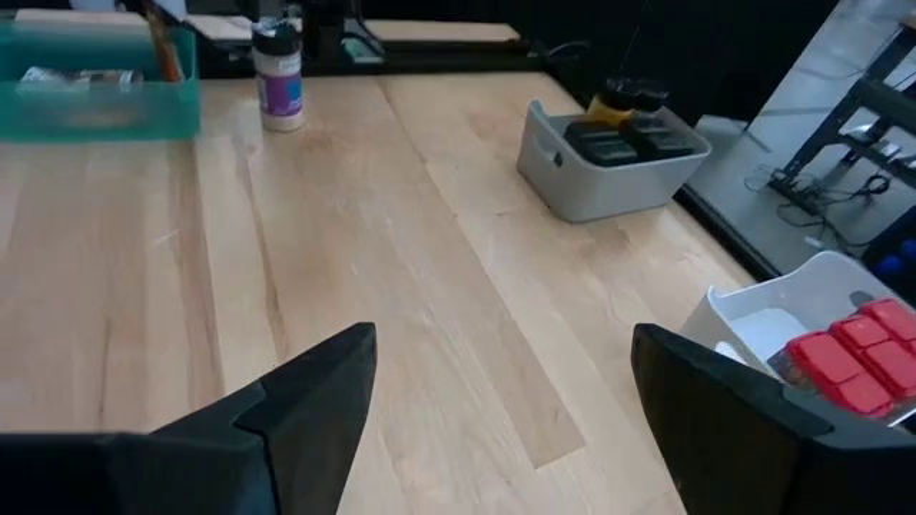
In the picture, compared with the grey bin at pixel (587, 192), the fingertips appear lower.
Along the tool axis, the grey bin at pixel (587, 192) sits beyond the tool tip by 38.8 centimetres.
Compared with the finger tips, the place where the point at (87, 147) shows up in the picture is higher.
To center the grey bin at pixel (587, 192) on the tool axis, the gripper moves 12.1 centimetres right and 4.9 centimetres down.
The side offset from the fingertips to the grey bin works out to 12.1 centimetres right.
